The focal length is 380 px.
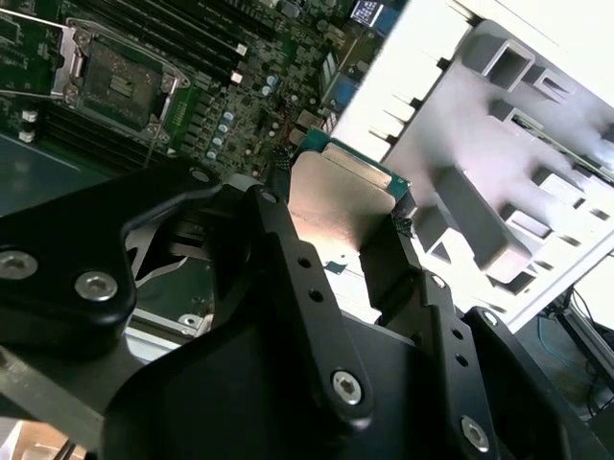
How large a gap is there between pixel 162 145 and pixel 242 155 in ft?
0.242

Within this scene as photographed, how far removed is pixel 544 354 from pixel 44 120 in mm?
2053

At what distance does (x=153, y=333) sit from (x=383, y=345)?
22.8 cm

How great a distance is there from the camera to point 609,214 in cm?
41.1

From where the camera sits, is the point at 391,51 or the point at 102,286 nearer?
the point at 102,286

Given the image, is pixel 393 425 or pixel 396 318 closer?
pixel 393 425

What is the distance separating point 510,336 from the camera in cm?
10.5

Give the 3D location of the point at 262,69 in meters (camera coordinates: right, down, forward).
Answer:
(-0.036, -0.133, 0.316)

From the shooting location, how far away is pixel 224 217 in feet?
0.339

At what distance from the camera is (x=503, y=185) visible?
1.269 feet

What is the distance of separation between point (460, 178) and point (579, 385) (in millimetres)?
2110

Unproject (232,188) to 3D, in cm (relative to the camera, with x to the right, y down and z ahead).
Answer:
(-2.2, -1.2, 11.6)

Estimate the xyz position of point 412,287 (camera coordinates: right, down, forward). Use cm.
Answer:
(3.3, 1.9, 11.9)

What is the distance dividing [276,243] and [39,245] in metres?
0.045

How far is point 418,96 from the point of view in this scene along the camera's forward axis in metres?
0.347

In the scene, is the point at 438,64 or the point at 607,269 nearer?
the point at 438,64

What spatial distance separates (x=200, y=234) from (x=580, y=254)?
0.487m

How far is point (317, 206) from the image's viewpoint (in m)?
0.146

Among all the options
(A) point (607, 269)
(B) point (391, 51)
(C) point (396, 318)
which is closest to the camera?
(C) point (396, 318)

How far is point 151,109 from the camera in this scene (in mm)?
333

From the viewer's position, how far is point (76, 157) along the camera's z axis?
35.7 cm

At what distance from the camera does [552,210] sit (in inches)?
15.77

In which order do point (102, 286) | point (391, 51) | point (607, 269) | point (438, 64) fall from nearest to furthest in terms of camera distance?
1. point (102, 286)
2. point (391, 51)
3. point (438, 64)
4. point (607, 269)
